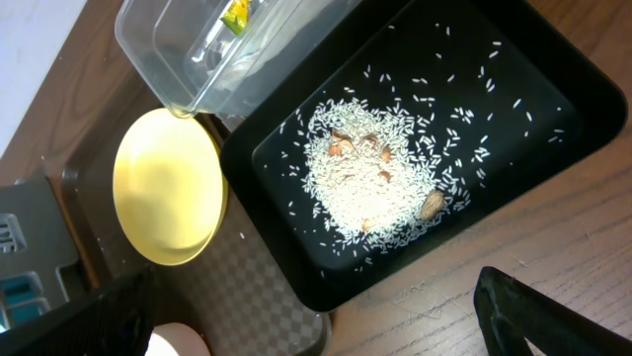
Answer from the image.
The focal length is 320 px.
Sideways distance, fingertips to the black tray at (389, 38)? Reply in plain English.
That's 6.6 centimetres right.
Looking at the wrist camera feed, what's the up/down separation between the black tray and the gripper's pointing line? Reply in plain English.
Roughly 6.5 centimetres up.
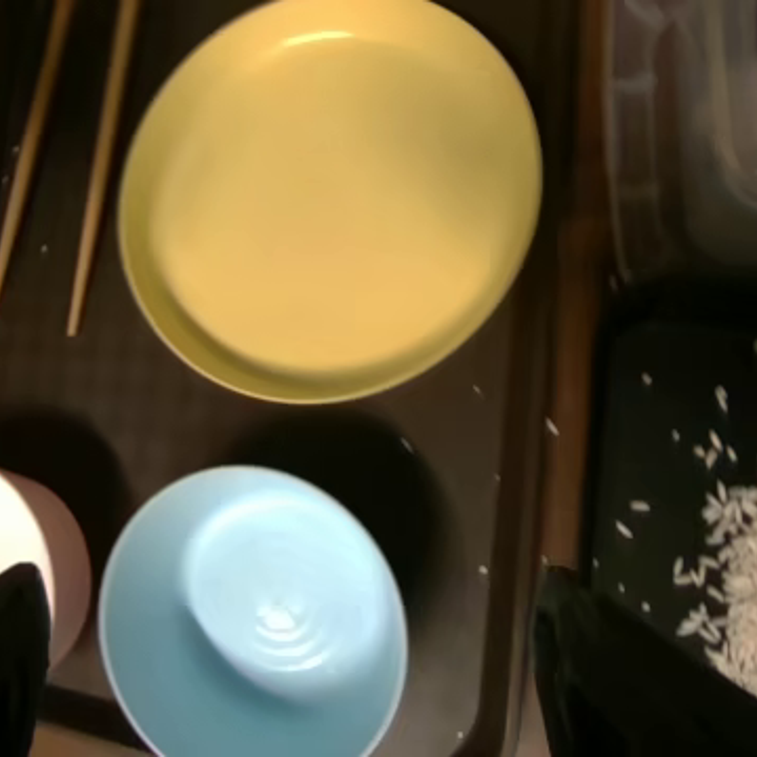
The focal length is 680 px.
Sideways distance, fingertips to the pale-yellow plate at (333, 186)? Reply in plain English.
That's 2.2 centimetres right.
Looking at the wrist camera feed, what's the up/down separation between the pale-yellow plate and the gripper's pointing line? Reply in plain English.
Roughly 2.1 centimetres up.
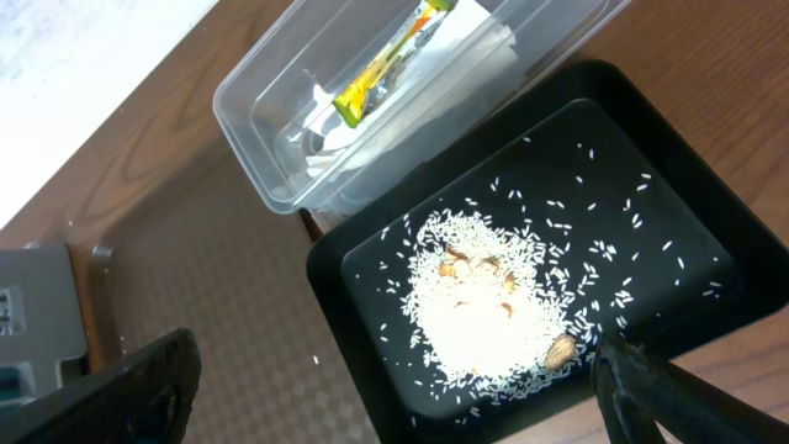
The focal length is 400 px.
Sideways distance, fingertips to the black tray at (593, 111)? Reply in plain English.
That's 15.0 centimetres right.
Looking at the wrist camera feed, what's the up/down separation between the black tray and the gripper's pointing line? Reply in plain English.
Roughly 2.2 centimetres up.
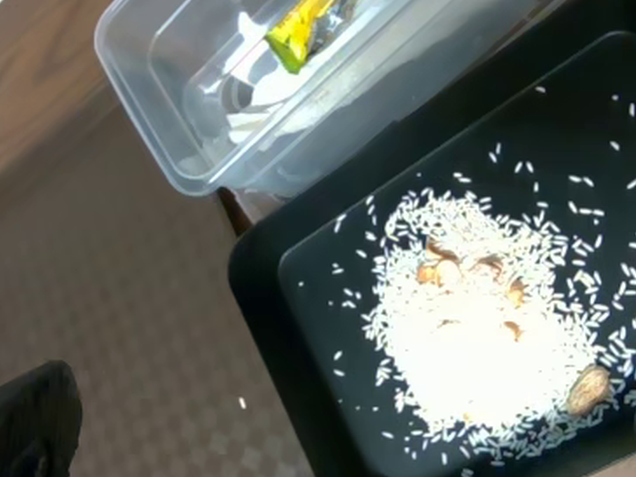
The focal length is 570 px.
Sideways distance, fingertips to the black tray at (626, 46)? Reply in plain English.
That's 14.4 centimetres right.
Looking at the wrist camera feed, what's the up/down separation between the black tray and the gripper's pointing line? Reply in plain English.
Roughly 2.5 centimetres up.
